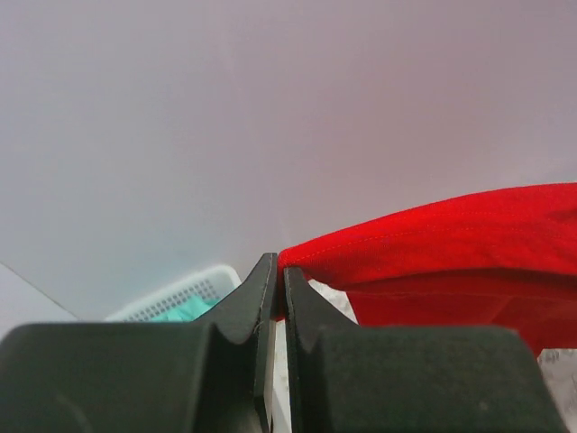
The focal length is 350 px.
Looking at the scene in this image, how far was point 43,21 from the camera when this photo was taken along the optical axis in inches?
12.93

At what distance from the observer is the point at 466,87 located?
0.507m

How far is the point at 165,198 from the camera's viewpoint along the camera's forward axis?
49.3cm

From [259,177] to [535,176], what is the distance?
0.559 metres

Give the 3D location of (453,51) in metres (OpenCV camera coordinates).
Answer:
(0.228, -0.223, 0.464)

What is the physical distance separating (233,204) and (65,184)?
8.66 inches

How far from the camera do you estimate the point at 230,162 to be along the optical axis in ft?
1.589

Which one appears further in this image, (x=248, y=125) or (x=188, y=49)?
(x=248, y=125)

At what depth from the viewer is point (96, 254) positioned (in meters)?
0.521

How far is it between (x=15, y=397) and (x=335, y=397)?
27mm

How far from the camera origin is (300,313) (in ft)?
0.278

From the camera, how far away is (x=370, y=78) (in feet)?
1.502

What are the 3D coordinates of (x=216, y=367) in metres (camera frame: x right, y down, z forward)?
(-0.007, 0.016, 0.037)

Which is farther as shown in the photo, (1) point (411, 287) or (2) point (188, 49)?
(2) point (188, 49)

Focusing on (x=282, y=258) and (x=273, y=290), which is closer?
(x=273, y=290)

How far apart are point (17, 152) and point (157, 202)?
16.7 cm

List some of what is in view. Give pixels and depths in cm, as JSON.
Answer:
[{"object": "cloth", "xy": [433, 244], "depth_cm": 13.4}]

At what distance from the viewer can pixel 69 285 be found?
54.6 centimetres
